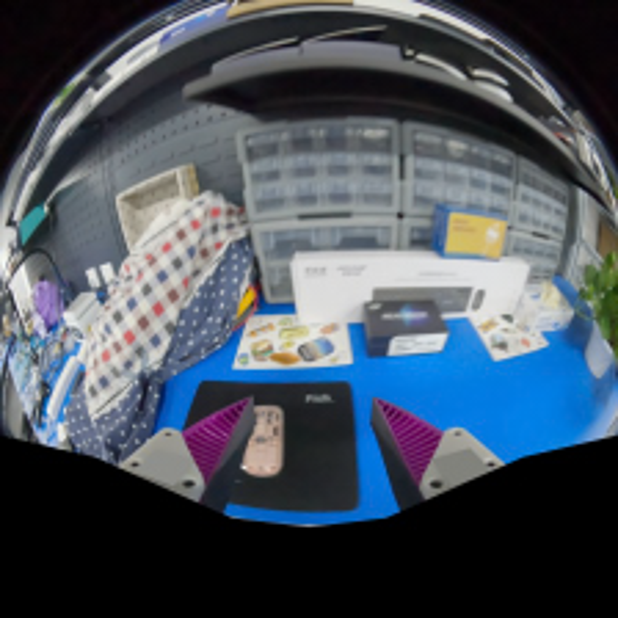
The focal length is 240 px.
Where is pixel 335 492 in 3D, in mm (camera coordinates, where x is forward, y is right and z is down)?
(227, 31, 224)

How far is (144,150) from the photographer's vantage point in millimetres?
455

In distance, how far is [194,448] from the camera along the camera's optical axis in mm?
87

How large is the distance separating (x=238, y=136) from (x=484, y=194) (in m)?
0.492

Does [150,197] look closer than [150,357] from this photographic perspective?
No

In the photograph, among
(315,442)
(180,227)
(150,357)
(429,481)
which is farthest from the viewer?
(180,227)

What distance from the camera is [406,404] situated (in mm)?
323

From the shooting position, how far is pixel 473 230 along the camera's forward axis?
34.3 cm

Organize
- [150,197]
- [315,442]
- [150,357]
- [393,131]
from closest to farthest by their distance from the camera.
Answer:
1. [315,442]
2. [393,131]
3. [150,357]
4. [150,197]

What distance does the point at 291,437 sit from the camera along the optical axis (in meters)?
0.300

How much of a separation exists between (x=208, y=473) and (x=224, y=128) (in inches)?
25.63

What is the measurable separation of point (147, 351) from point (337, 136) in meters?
0.495

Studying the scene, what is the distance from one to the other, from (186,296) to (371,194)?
0.384m

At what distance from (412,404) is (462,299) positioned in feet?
0.832

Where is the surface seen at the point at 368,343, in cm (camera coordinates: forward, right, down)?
(39.5, 9.9, 5.9)

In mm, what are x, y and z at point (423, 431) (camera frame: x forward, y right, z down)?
(101, 58, 63)

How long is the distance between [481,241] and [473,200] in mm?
98

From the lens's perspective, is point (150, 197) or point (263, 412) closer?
point (263, 412)

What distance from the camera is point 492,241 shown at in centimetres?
34.8

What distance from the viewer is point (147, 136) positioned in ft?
1.403

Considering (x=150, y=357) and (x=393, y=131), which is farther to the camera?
(x=150, y=357)

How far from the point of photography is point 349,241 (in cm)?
45.0

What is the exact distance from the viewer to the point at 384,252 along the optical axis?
426mm
